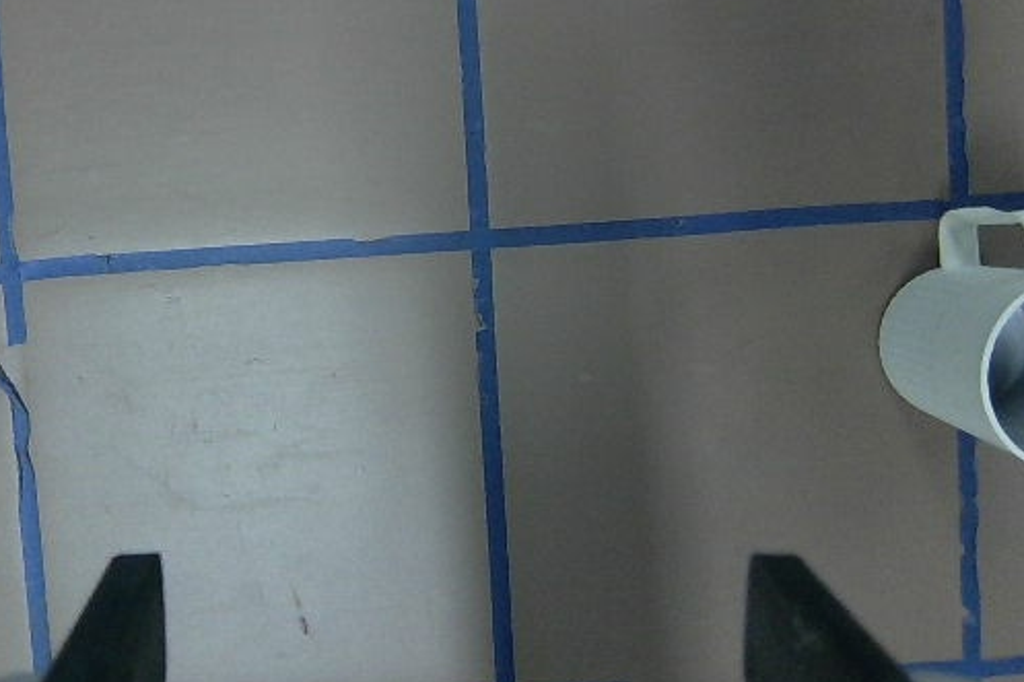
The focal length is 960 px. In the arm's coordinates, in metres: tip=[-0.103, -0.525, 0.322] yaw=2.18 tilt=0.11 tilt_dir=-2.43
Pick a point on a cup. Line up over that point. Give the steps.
Cup: at (952, 343)
Where the gripper would land: (412, 345)
Gap right in the image ≈ 0.233 m
Gap up in the image ≈ 0.005 m
Image right, in the arm's axes = (cos(yaw), sin(yaw)) = (cos(2.18), sin(2.18)) = (-0.572, 0.820)
Image up, in the arm's axes = (-sin(yaw), cos(yaw)) = (-0.820, -0.572)
Move = gap right × image right + gap up × image up = 0.233 × (-0.572, 0.820) + 0.005 × (-0.820, -0.572) = (-0.137, 0.188) m
New position = tip + move = (-0.103, -0.525) + (-0.137, 0.188) = (-0.240, -0.337) m
Length of the move = √((-0.137)² + 0.188²) = 0.233 m
Lined up before the move (within 0.02 m)? 0.233 ≥ 0.02, so no
